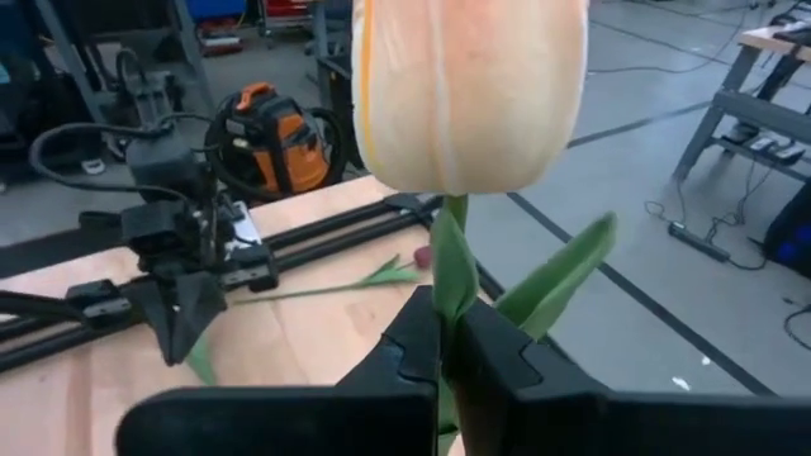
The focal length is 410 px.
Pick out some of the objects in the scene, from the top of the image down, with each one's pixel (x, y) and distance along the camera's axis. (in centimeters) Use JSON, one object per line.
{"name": "wooden workbench", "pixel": [730, 99], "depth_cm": 215.1}
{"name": "orange black vacuum cleaner", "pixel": [262, 145], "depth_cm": 171.6}
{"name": "black power strip", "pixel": [678, 231], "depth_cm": 208.6}
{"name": "black bag", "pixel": [787, 242], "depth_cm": 190.6}
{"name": "wooden workbench", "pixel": [72, 403], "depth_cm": 49.4}

